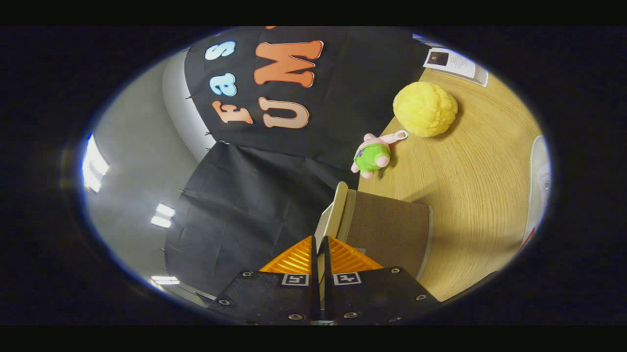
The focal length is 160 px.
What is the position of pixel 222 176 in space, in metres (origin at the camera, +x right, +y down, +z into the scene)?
(-0.676, -0.046, 0.987)

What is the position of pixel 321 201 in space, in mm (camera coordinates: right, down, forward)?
(20, 149, 1107)

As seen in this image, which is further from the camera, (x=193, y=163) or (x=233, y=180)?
(x=193, y=163)

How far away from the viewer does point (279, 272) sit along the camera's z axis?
0.277 ft

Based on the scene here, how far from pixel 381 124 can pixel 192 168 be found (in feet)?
6.251

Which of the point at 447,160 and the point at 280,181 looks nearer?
the point at 447,160

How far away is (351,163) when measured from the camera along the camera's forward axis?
1051 millimetres

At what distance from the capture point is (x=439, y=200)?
22.8 centimetres

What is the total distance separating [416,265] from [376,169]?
1.190 ft

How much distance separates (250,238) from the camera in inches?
34.26

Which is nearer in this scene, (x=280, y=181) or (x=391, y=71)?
(x=391, y=71)

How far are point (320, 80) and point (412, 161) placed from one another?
51.9 centimetres

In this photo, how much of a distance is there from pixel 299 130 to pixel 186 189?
2.960ft

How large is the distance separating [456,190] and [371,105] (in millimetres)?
572

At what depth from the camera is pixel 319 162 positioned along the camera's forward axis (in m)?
1.129

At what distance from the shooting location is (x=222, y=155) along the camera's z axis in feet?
3.449

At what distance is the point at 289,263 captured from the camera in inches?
3.77

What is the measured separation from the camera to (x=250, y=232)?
2.917ft

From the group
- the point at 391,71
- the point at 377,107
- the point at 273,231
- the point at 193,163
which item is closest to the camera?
the point at 391,71

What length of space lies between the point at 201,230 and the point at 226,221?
192 mm

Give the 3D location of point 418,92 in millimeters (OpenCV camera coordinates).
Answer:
(184, -190, 205)

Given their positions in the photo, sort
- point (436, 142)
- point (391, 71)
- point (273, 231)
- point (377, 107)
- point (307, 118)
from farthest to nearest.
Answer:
1. point (273, 231)
2. point (307, 118)
3. point (377, 107)
4. point (391, 71)
5. point (436, 142)

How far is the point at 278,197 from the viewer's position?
1.051 m
